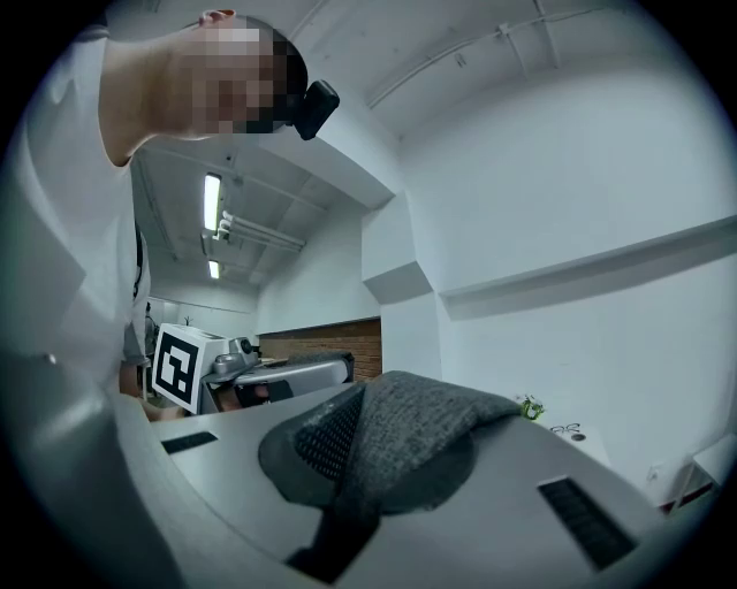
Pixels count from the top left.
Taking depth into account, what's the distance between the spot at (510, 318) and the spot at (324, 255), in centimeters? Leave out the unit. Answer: 206
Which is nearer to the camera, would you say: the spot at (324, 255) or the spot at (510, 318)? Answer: spot at (510, 318)
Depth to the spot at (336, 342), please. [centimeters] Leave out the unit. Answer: 191
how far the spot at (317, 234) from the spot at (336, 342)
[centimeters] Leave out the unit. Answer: 167
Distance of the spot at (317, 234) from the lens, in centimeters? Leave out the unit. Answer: 254
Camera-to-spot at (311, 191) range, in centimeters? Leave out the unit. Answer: 217
